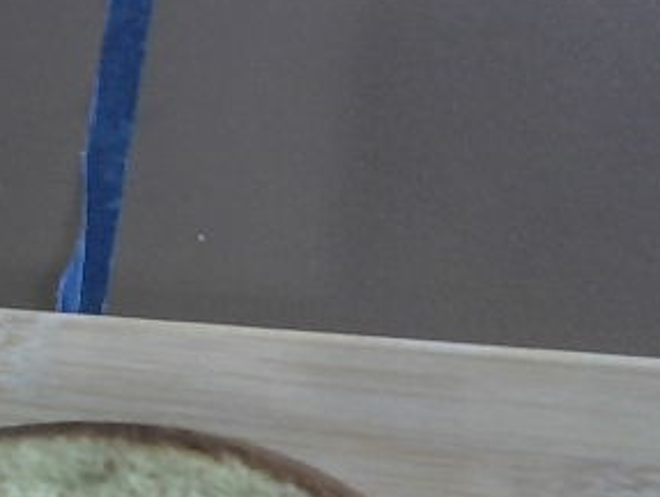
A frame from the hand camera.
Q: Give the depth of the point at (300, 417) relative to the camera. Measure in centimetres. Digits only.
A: 18.1
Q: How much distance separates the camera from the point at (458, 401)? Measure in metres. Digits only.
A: 0.175
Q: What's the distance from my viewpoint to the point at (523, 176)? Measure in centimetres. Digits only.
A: 19.8
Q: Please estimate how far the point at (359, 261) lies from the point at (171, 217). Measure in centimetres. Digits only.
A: 4.0
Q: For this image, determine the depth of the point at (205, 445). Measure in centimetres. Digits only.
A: 16.5
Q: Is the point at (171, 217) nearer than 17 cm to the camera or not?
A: no
